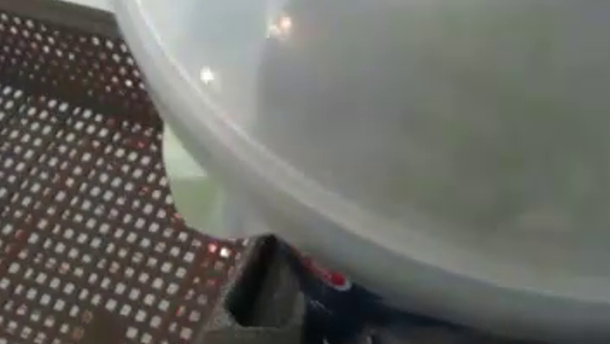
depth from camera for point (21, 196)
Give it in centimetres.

I'd estimate 39.1 centimetres.

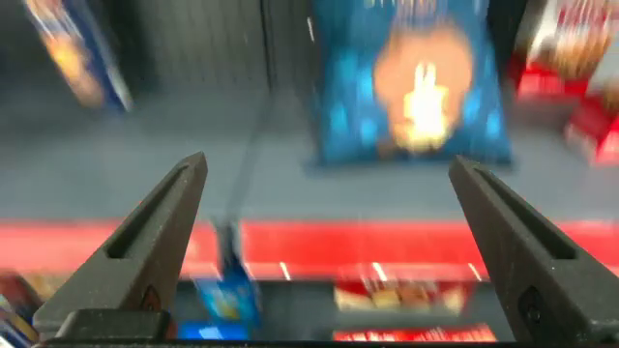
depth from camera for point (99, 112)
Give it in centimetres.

I'd estimate 44.6 centimetres.

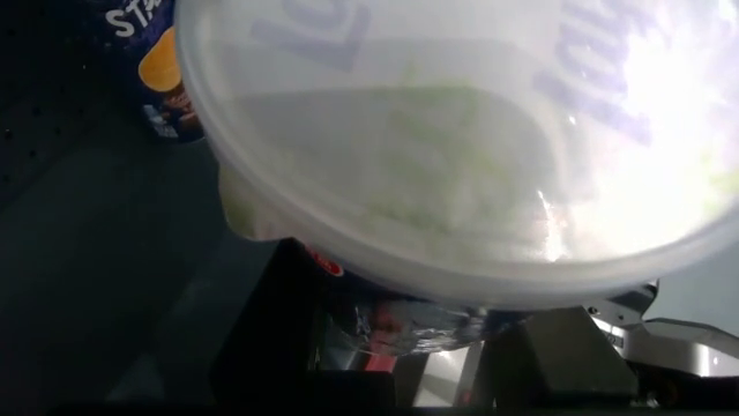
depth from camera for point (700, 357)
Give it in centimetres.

I'd estimate 38.6 centimetres.

